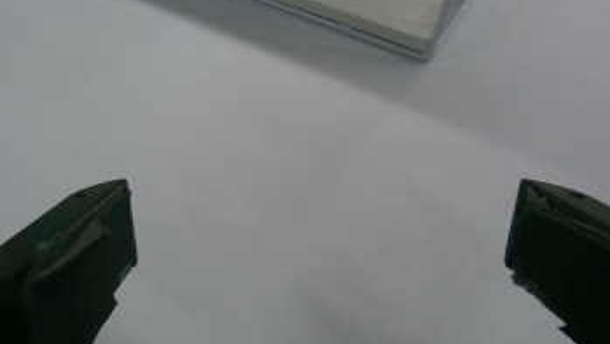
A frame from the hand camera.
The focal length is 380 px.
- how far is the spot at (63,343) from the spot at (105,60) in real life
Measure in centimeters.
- about 22.5 centimeters
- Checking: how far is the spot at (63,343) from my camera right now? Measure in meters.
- about 0.062 meters
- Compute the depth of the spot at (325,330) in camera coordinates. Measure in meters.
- about 0.151 meters
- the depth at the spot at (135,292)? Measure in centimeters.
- about 15.7 centimeters
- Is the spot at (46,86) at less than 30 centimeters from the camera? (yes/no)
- yes
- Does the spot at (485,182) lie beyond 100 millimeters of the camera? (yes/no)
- yes
